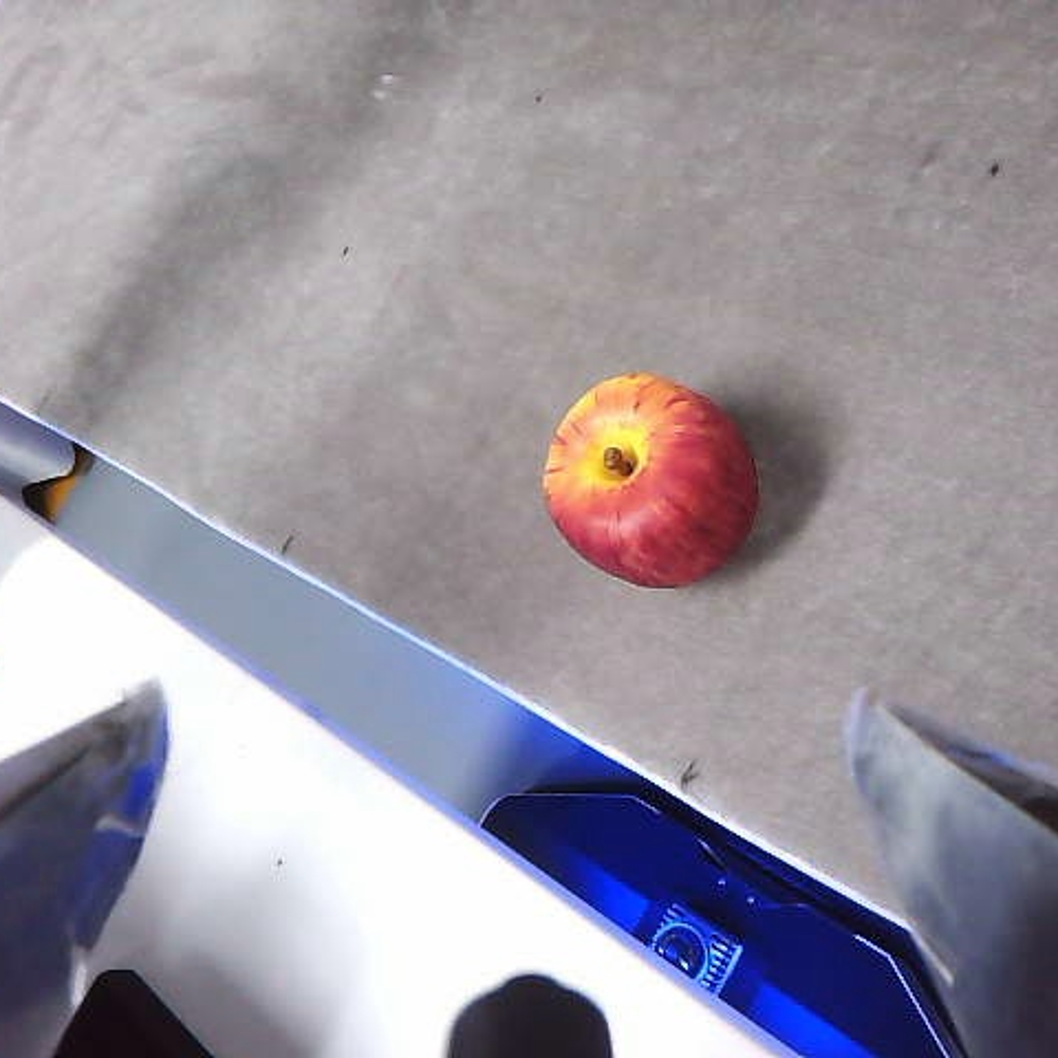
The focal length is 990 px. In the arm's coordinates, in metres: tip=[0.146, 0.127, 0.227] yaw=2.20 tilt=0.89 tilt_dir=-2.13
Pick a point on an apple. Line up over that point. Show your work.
Apple: at (653, 474)
Going straight down, the gripper lands at: (797, 877)
Gap right in the image ~ -0.021 m
Gap up in the image ~ 0.117 m
Image right, in the arm's axes = (cos(yaw), sin(yaw)) = (cos(2.20), sin(2.20)) = (-0.589, 0.808)
Image up, in the arm's axes = (-sin(yaw), cos(yaw)) = (-0.808, -0.589)
Move = gap right * image right + gap up * image up = -0.021 * (-0.589, 0.808) + 0.117 * (-0.808, -0.589) = (-0.082, -0.086) m
New position = tip + move = (0.146, 0.127) + (-0.082, -0.086) = (0.064, 0.041) m
Length of the move = sqrt((-0.082)**2 + (-0.086)**2) = 0.119 m
Lined up before the move (within 0.02 m)? 0.119 >= 0.02, so no
